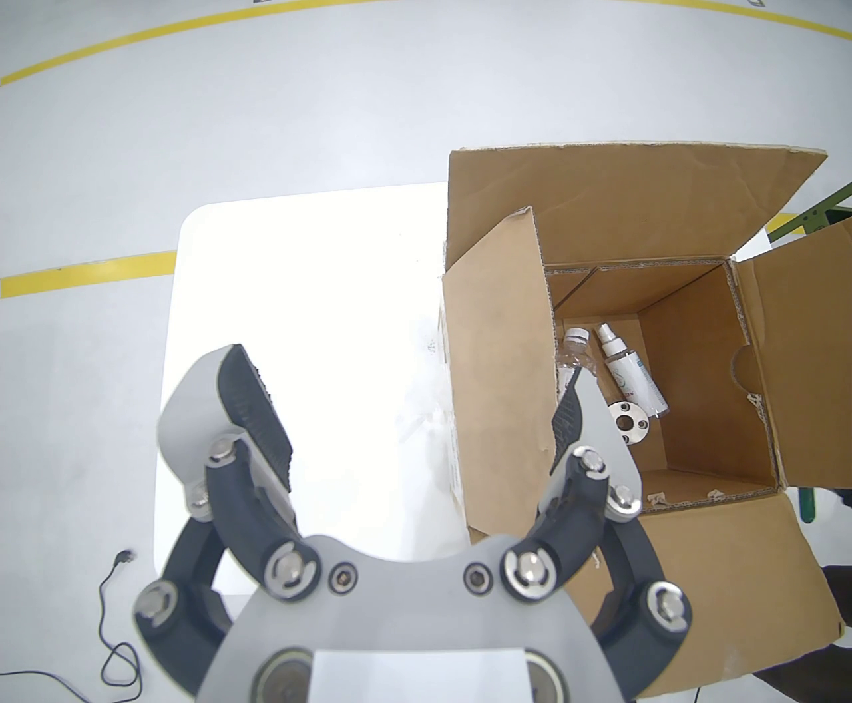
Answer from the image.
Operator: How wide is the small bottle at [634, 381] where the fingers would close on it in centimeters? A rough figure will do.
Robot: 4 centimetres
Operator: how long the small bottle at [634, 381] in real life
(in centimeters) A rough figure will do.
Robot: 14 centimetres
Operator: What's the range from the camera to the small bottle at [634, 381] in centimeters? A rough figure will do.
Robot: 41 centimetres
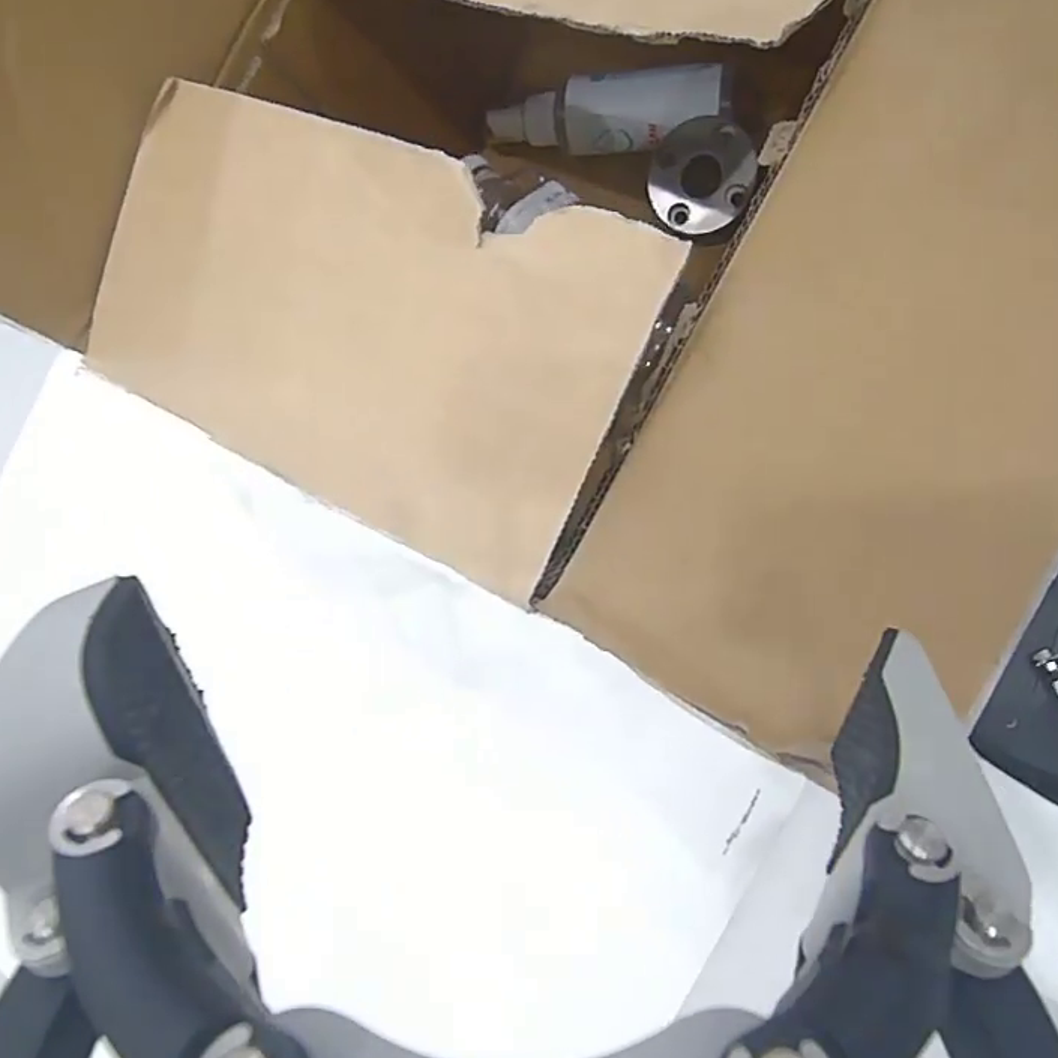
Operator: What's the range from the camera to the small bottle at [619, 113] in centimeters? A rough figure will do.
Robot: 37 centimetres
